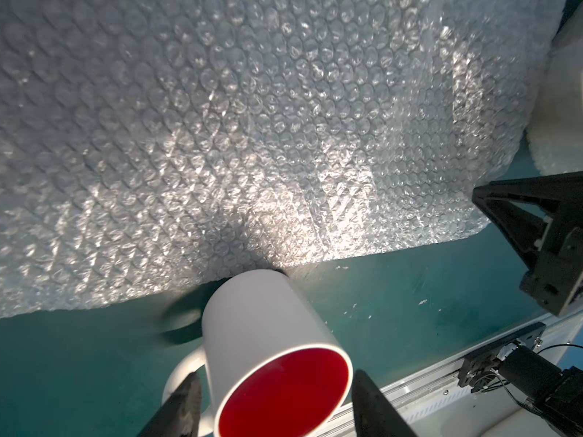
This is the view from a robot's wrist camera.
> Can you tell if the mug at (x=263, y=322) is more than 110 millimeters away from the camera? True or false?
true
> Roughly how far is the point at (x=53, y=138) from the mug at (x=263, y=322) in the actual scene? Reply in plain English.
Around 139 millimeters.
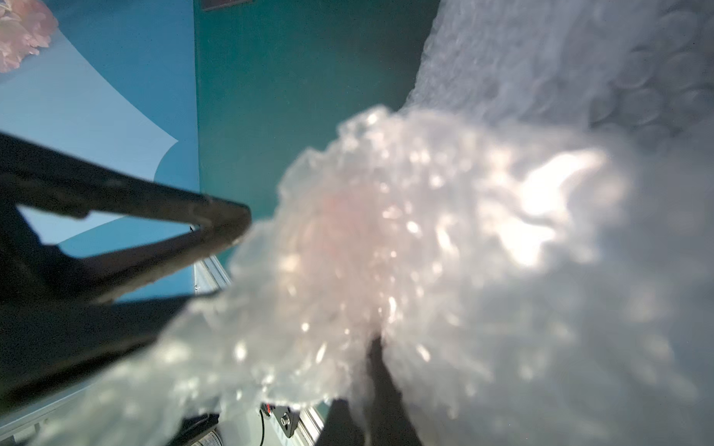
> Can you tell if the point at (x=254, y=171) is more than 200 millimeters away from the camera? True or false?
true
> Roughly how far is the point at (x=196, y=68) from the point at (x=254, y=171) in the actual scene? Reply in plain English.
Around 239 millimeters.
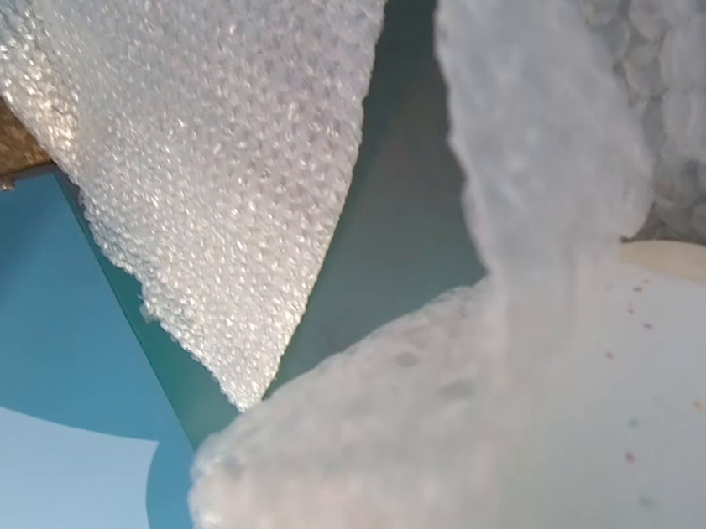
> Can you tell if the point at (x=11, y=471) is more than 400 millimeters away from the camera? True or false?
true
> Roughly how far is the point at (x=138, y=412) from the point at (x=101, y=121) in the actual scene? Reply in plain English.
Around 349 millimeters.
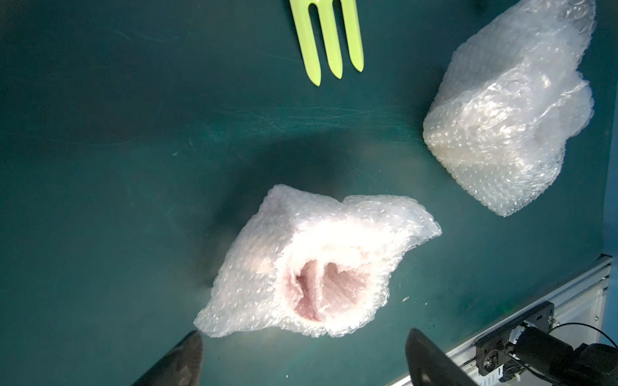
> Can you tell if the garden fork at (x=328, y=37) is more than 110 millimeters away from the camera? True or false?
true
> Roughly how far is the garden fork at (x=328, y=37) from the point at (x=93, y=373) in the actual scene? Reply in plain English.
Around 386 millimeters.
